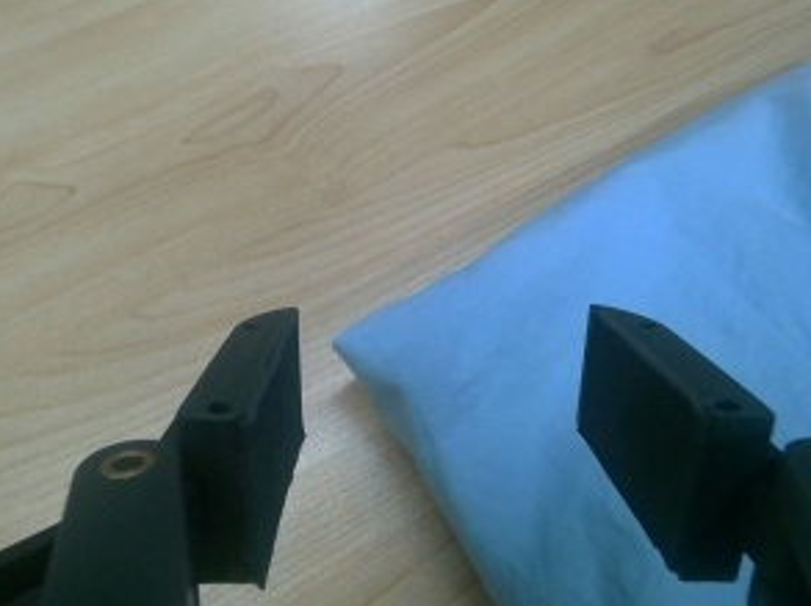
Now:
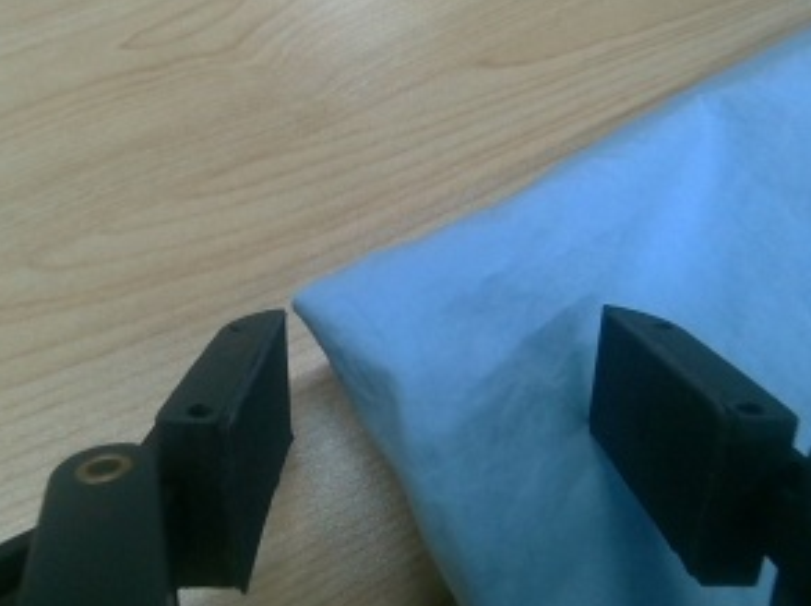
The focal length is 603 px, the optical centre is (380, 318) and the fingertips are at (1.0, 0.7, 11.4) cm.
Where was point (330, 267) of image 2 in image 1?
[355, 310]
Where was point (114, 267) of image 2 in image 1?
[194, 314]
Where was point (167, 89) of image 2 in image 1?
[222, 175]
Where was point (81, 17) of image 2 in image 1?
[151, 118]
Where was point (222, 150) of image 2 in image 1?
[267, 222]
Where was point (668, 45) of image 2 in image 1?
[603, 124]
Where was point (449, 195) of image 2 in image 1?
[439, 251]
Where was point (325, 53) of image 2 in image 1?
[340, 141]
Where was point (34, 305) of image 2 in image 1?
[138, 345]
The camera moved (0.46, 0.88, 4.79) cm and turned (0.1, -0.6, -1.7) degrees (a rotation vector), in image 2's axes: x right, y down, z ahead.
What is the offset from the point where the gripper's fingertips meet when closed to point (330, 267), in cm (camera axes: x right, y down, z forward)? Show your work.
Match in image 1: (355, 310)
Lens distortion: small
Without the rotation = (355, 310) rotated by (-0.1, 0.6, 1.7) degrees = (362, 310)
Parallax in y = 310 - 267 = 43 px
Pixels from centre = 310 - 318 = -8 px
Depth = (focal length × move down - pixels from centre × move ahead) / parallax = (603 × 0.88 - (-8) × 4.79) / 43 = (530.64 - (-38.32)) / 43 = 568.96 / 43 = 13.2 cm
Right of the camera = (x - centre x) × depth / focal length = (330 - 380) × 13.2 / 603 = -1.1 cm
Down from the camera = (y - centre y) × depth / focal length = (267 - 318) × 13.2 / 603 = -1.1 cm
From the fingertips = (right, down, depth) - fingertips = (-1.1, -1.1, 13.2) - (1.0, 0.7, 11.4) = (-2.1, -1.8, 1.8) cm
Is that point where the fingertips would close? no
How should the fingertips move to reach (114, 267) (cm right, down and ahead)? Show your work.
Match in image 1: (194, 314)
Lens distortion: small
Without the rotation = (194, 314) rotated by (-0.1, 0.6, 1.7) degrees = (201, 310)
Parallax in x = 201 - 114 = 87 px
Pixels from centre = 201 - 380 = -179 px
Depth = (focal length × move right - pixels from centre × move ahead) / parallax = (603 × 0.46 - (-179) × 4.79) / 87 = (277.38 - (-857.41)) / 87 = 1134.79 / 87 = 13.0 cm
Right of the camera = (x - centre x) × depth / focal length = (114 - 380) × 13.0 / 603 = -5.7 cm
Down from the camera = (y - centre y) × depth / focal length = (267 - 318) × 13.0 / 603 = -1.1 cm
From the fingertips = (right, down, depth) - fingertips = (-5.7, -1.1, 13.0) - (1.0, 0.7, 11.4) = (-6.7, -1.8, 1.6) cm
Is that point where the fingertips would close? no
